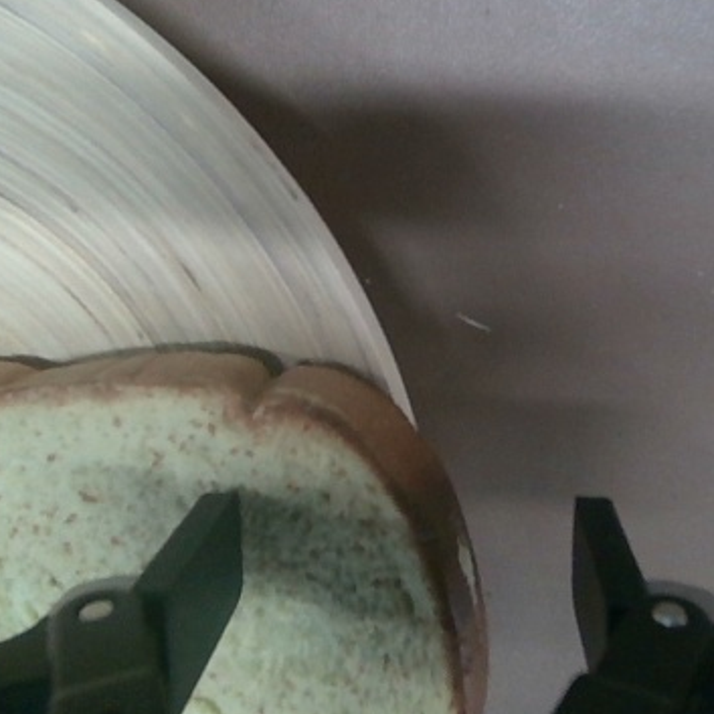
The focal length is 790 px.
Depth estimate for the plate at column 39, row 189, please. No need to be exact. Use a full sentence. From the look of it, the plate is 180 mm from the camera.
vertical gripper-frame offset to the plate? No need to be exact. Use a full sentence. Aligning the fingers with the plate, as seen in the wrist camera, takes a vertical move of 71 mm up.
How big is the sideways gap from the hand to the plate, and which way? No need to be exact. Use a full sentence. Centering the tool tip on the plate calls for a sideways translation of 87 mm to the left.
Please report the distance between the lens and the bread. No need to be exact. Use a full sentence. The picture puts the bread at a depth of 168 mm.
